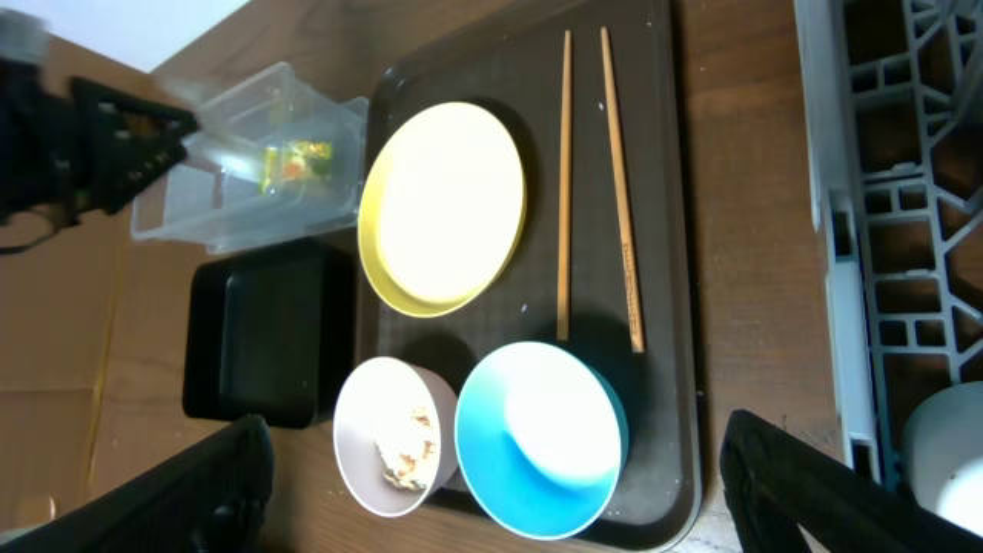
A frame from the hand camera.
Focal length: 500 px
What is the lateral distance, with direction, from the gripper tips to the white bowl seen at (390, 386)? Round it.
Answer: 8 cm to the left
Forward gap along the approach axis between gripper tips and the white bowl seen at (390, 386)? Round it.
Answer: approximately 27 cm
my fingertips and the light-blue bowl seen at (541, 427): how far apart? Round it.
Answer: approximately 27 cm
